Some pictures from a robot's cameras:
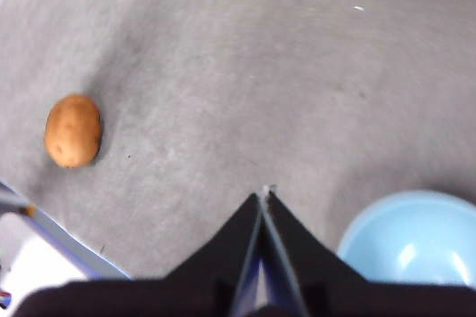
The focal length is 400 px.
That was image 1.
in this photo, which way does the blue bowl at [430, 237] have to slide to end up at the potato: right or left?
left
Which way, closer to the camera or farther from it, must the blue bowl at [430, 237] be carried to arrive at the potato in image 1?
farther
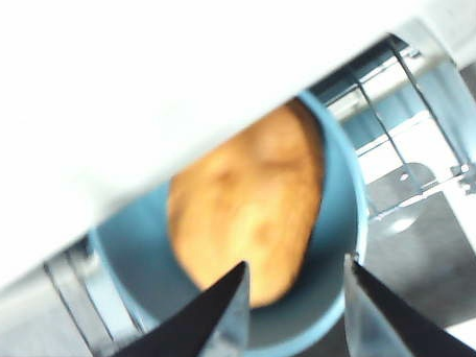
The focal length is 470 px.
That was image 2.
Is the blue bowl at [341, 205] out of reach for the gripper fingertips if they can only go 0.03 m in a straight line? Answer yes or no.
yes
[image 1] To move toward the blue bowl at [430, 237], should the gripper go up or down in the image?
down
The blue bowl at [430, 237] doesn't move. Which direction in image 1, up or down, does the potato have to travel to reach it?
down
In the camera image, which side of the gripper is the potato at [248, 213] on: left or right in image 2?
left
